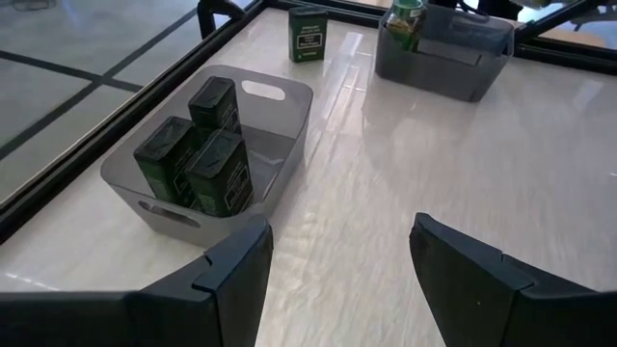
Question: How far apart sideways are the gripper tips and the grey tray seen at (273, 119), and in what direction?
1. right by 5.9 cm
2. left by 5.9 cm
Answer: 2.

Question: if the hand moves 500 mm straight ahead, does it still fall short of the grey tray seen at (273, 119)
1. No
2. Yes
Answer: 1.

